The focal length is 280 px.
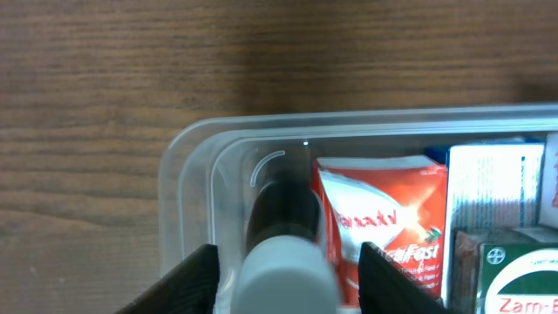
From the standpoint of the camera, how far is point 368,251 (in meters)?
0.08

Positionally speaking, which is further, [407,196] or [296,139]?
[296,139]

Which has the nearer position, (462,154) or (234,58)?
(462,154)

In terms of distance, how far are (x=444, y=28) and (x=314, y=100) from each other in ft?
0.32

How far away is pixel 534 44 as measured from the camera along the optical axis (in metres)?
0.18

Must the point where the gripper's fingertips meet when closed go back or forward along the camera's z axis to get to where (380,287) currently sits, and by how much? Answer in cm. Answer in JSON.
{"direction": "back", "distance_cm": 2.5}

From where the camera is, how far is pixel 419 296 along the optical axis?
0.06m

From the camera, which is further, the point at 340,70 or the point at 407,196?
the point at 340,70

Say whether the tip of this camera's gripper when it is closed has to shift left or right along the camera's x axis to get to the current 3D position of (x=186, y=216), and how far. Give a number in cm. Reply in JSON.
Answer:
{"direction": "left", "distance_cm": 6.3}

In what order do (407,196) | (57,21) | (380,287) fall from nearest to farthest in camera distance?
(380,287)
(407,196)
(57,21)

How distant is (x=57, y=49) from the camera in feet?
0.59

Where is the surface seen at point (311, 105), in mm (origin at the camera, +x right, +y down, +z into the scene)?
(20, -34, 185)

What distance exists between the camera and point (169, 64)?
18.3cm

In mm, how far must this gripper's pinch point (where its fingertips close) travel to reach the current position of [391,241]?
78

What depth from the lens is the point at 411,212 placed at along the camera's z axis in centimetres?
14.7

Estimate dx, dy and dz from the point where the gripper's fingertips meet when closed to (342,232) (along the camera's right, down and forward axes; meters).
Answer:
(0.033, 0.005, 0.051)

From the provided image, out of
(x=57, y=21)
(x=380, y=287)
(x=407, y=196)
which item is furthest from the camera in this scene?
(x=57, y=21)

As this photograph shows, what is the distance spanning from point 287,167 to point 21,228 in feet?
0.61

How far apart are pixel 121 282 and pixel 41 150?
103 mm

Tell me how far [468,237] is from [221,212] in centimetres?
14.3

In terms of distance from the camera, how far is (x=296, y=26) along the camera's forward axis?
182 millimetres

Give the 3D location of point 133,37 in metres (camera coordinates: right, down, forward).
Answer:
(-0.095, -0.078, 0.181)

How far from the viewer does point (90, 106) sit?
0.18 meters

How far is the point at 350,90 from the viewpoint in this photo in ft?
0.61

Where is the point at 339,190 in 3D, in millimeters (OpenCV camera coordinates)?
(30, 17, 147)

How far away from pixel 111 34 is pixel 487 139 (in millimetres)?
255

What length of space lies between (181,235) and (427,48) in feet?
0.67
